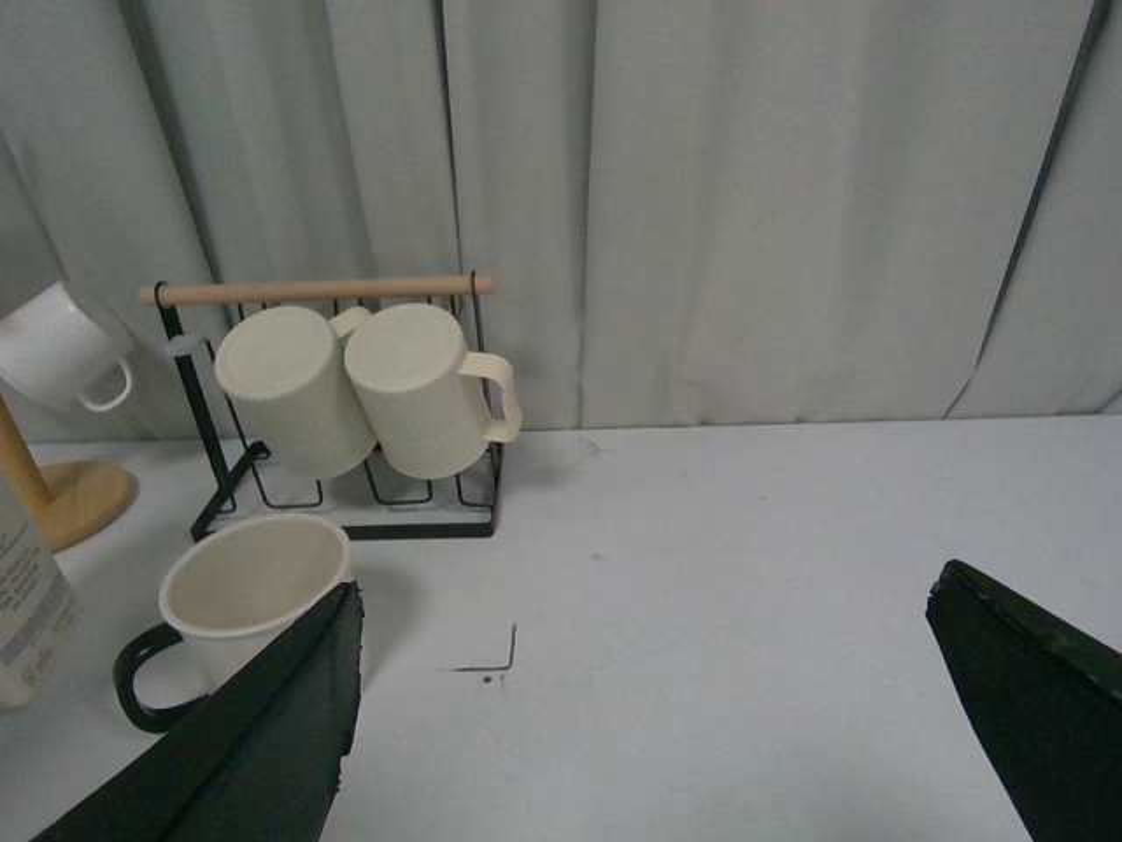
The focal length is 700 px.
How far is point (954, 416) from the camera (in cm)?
64.5
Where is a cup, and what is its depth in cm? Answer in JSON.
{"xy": [60, 346], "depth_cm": 49.0}
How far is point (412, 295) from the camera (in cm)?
48.7
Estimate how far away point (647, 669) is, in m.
0.415
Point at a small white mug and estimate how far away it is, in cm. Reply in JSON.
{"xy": [414, 372], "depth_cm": 42.4}
